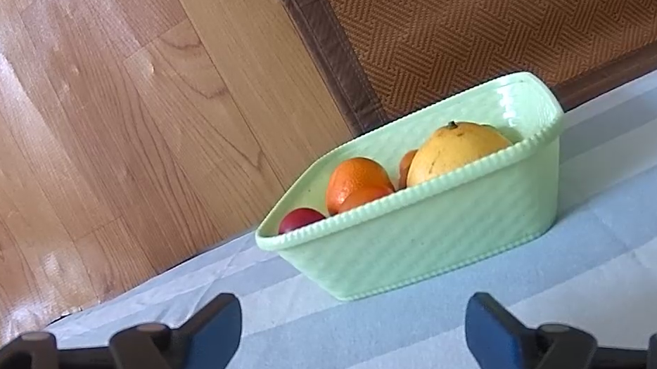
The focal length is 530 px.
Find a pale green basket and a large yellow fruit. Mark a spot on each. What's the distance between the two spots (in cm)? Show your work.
Pale green basket: pixel (497, 202), depth ≈ 23.0 cm
Large yellow fruit: pixel (454, 145), depth ≈ 24.8 cm
Gap in the image plane ≈ 3.1 cm
Depth gap = 24.8 - 23.0 = 1.8 cm
Total distance = sqrt(gap in the image plane^2 + depth gap^2) = sqrt(3.1^2 + 1.8^2) = 3.6 cm
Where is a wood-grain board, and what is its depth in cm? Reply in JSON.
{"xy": [64, 88], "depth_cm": 50.8}
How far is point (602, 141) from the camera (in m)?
0.304
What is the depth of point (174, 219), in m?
0.547
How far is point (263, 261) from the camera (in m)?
0.413
